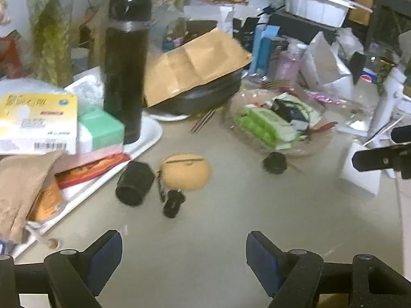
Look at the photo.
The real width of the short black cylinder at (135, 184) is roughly 4.1 centimetres.
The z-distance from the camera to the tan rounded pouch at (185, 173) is 40.2 centimetres.
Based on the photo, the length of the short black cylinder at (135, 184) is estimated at 6.0 centimetres.
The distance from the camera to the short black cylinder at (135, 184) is 36.9 centimetres.
